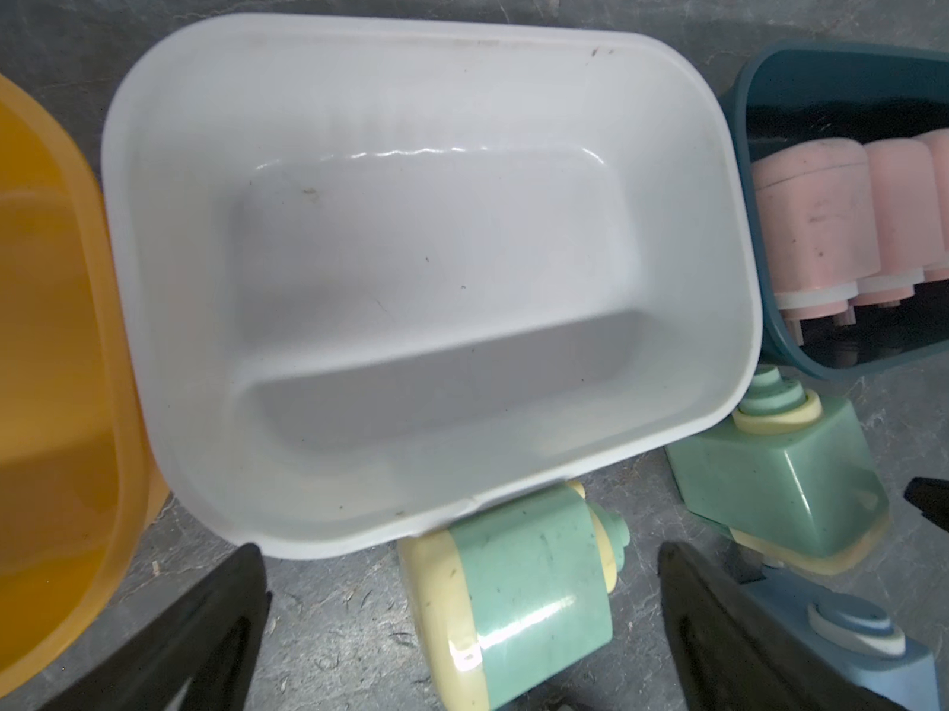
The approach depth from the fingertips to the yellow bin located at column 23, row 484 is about 5 centimeters.
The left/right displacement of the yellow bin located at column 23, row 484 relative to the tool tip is 16 centimeters left.
